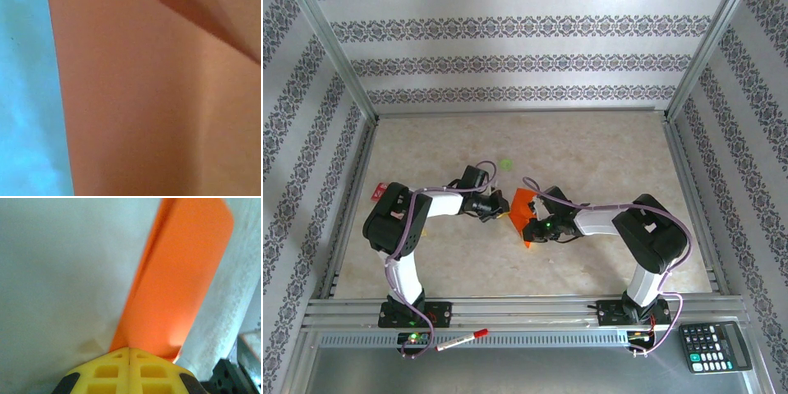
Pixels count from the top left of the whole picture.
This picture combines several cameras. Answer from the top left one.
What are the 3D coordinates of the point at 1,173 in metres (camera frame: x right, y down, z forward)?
(-0.045, 0.026, 0.111)

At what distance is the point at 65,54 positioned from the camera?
85mm

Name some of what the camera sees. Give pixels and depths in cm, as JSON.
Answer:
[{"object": "paper", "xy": [192, 131], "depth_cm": 6.8}]

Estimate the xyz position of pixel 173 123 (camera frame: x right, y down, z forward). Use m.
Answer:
(0.009, 0.005, 0.070)

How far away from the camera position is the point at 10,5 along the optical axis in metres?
0.098

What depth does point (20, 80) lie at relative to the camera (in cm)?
9.9

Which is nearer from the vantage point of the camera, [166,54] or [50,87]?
[166,54]

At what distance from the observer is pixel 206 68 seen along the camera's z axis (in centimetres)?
6.5

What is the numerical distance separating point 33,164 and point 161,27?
5.9 centimetres

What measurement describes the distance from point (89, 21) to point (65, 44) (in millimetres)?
10

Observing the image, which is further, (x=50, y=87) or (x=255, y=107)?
(x=50, y=87)

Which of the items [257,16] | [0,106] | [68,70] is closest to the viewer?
[257,16]

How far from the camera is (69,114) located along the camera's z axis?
0.087 metres

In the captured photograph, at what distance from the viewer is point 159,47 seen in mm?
70

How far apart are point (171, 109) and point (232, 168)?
0.016 meters

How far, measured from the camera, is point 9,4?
98 millimetres

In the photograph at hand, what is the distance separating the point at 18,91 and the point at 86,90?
0.030m

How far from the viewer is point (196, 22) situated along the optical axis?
0.065 m
